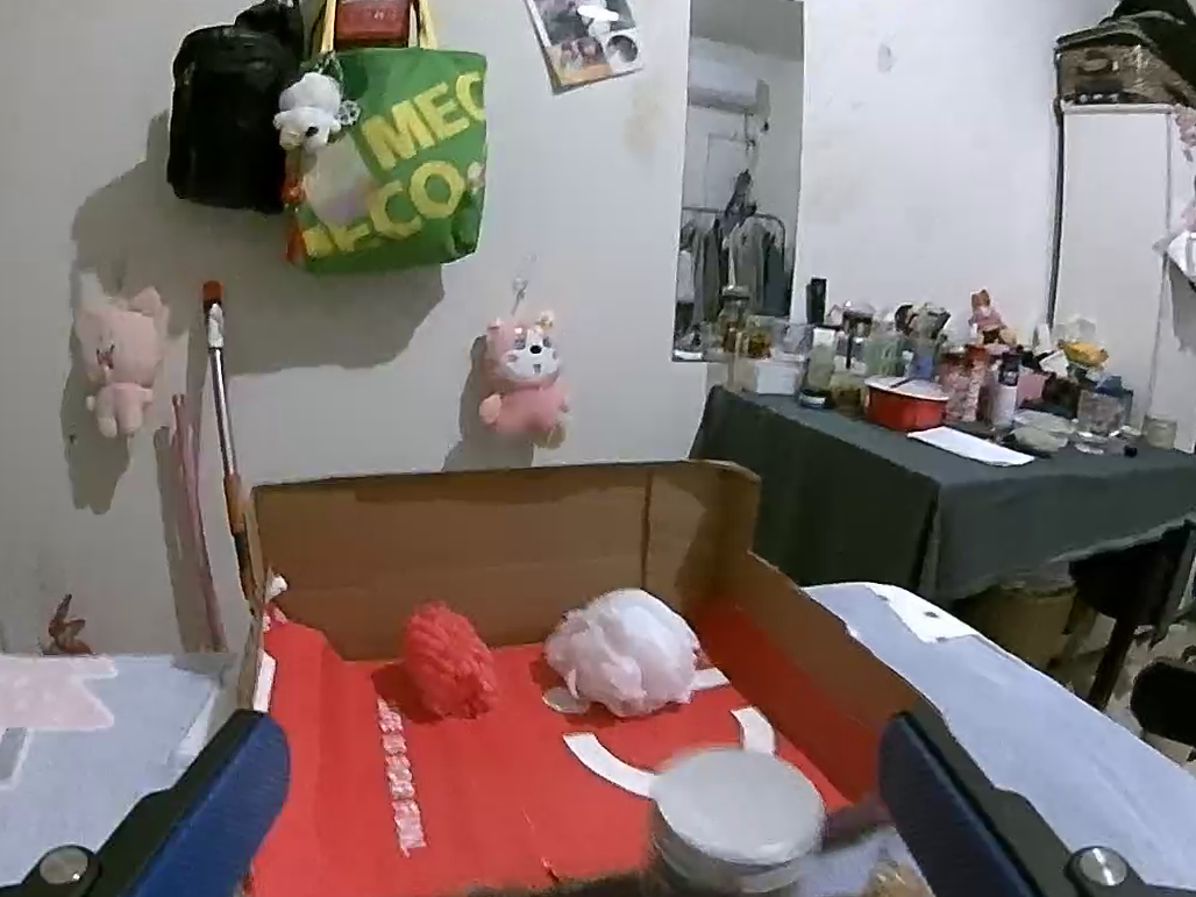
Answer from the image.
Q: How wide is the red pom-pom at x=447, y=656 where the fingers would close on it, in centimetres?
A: 5.2 centimetres wide.
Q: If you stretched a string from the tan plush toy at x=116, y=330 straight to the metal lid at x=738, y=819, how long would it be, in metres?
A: About 1.241 metres.
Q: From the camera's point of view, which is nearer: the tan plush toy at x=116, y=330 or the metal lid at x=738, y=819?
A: It's the metal lid.
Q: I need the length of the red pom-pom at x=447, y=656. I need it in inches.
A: It's about 3.1 inches long.
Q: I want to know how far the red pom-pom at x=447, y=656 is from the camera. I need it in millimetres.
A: Around 429 millimetres.
